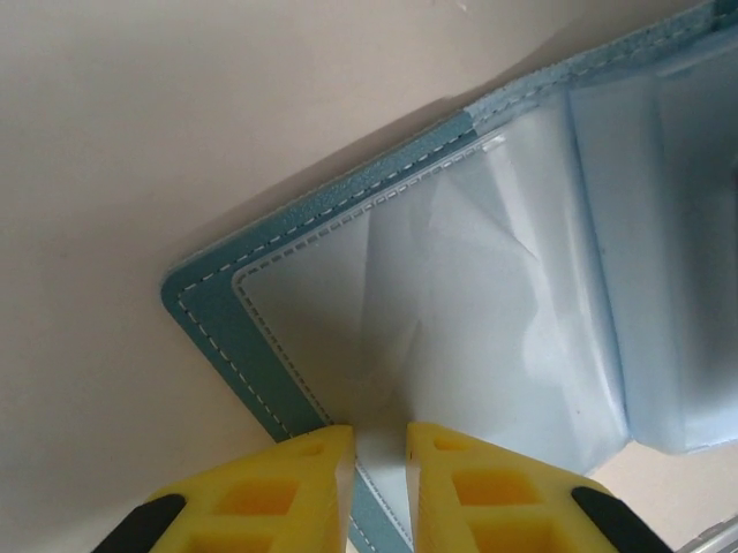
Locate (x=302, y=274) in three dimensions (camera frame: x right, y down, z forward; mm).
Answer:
(-12, 0, 78)

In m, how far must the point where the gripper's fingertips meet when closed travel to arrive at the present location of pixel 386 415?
0.006

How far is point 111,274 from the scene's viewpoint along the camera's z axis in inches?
2.78

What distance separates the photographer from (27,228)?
6.5 centimetres

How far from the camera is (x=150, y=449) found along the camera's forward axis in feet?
0.27

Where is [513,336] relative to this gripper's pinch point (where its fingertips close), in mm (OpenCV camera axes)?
(30, -22, 5)

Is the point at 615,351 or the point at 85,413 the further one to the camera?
the point at 615,351

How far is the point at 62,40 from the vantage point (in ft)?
0.19

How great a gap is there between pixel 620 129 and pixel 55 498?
12.3 centimetres

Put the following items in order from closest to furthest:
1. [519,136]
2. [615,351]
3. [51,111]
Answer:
[51,111]
[519,136]
[615,351]

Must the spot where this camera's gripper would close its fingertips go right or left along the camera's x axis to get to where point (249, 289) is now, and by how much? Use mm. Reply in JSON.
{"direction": "left", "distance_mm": 22}

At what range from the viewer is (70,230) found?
0.07 metres

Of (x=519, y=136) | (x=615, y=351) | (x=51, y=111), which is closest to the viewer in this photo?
(x=51, y=111)

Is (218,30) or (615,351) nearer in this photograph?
(218,30)

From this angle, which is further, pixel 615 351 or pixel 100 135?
pixel 615 351

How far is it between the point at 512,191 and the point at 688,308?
0.05 m

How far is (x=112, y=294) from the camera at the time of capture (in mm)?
72

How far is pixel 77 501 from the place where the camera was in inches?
3.26

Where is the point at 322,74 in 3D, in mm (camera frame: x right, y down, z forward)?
(-7, -31, 70)

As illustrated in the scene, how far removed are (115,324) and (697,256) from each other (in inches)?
4.33

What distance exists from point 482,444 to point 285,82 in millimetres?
67

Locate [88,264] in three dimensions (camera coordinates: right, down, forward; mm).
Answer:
(-43, -2, 69)

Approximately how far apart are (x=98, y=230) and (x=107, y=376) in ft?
0.08

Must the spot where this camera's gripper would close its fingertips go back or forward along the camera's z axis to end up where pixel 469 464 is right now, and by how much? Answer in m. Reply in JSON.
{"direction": "back", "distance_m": 0.023}

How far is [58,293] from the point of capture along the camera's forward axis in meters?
0.07

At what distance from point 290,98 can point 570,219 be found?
0.198 ft

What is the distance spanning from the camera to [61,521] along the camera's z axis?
8.3 cm
